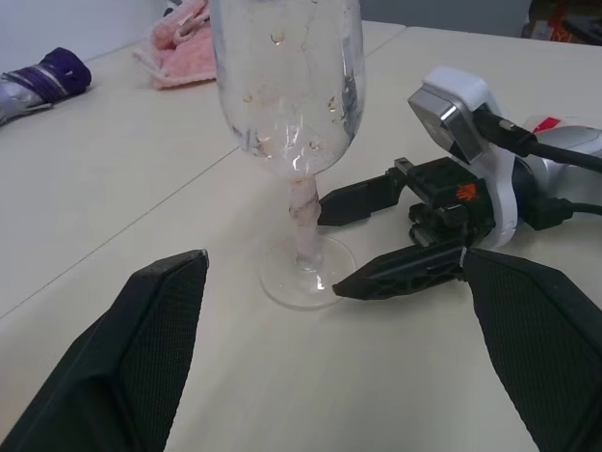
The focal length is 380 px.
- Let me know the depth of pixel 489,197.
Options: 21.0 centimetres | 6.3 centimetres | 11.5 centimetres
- 21.0 centimetres
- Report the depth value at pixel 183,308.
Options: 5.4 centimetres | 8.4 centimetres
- 8.4 centimetres
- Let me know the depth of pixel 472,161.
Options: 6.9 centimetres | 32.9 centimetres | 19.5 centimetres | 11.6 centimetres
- 19.5 centimetres
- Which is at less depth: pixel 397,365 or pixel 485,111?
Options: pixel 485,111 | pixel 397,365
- pixel 485,111
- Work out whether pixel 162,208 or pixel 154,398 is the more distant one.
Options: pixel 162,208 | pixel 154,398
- pixel 162,208
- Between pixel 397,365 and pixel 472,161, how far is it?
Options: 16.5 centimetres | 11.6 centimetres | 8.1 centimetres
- 11.6 centimetres
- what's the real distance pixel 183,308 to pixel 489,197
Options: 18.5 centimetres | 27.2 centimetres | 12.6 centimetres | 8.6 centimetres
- 18.5 centimetres
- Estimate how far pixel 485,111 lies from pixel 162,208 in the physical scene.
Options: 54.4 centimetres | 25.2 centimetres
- 25.2 centimetres
